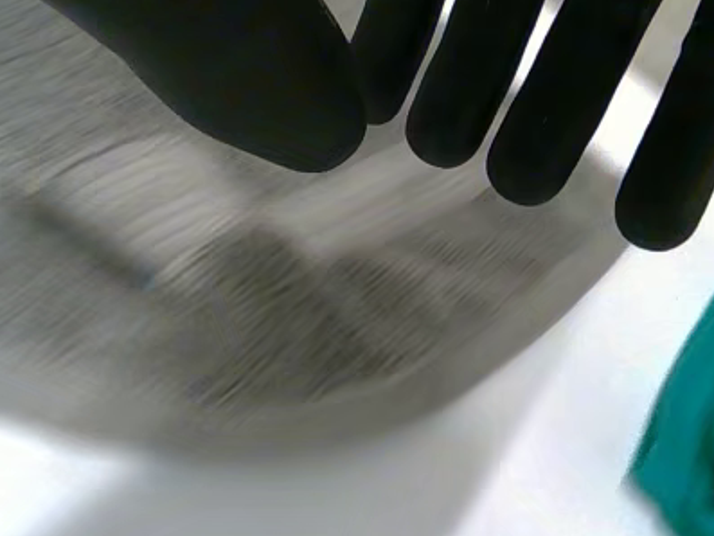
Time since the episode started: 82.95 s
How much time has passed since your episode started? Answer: 82.95 s have passed since the episode started.
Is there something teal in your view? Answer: Yes, something teal shows at the right edge.
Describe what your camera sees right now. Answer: Black gripper fingers reach in from the top over a blurry grey, fabric-like item on a white surface, with part of a teal object at the right edge.
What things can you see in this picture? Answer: I can see black gripper fingers, a blurry grey fabric-like item, a white surface and part of a teal object.
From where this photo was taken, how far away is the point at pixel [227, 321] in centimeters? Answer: It's 21.3 cm away.
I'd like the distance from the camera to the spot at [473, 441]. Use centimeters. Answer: Looks like 23.1 cm.
